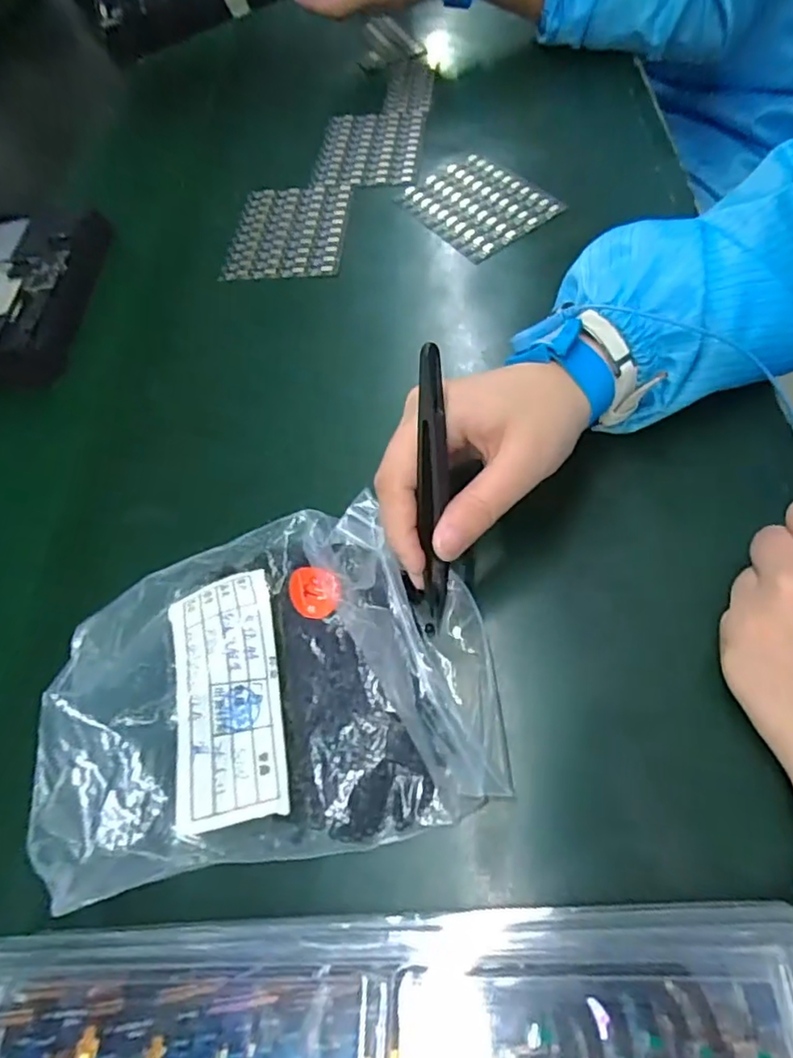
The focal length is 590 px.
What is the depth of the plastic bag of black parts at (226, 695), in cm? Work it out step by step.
Edge pixels: (34, 768), (492, 655)
Actual size ≈ 18.6 cm
Size in pixels = √((492 − 34)² + (768 − 655)²) = 472 px
Distance from the camera = focal length × actual size / size in pixels = 590 × 18.6 / 472 = 23.2 cm
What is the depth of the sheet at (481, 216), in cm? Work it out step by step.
Edge pixels: (398, 198), (564, 210)
Actual size ≈ 12.0 cm
Size in pixels = √((564 − 398)² + (210 − 198)²) = 166 px
Distance from the camera = focal length × actual size / size in pixels = 590 × 12.0 / 166 = 42.7 cm
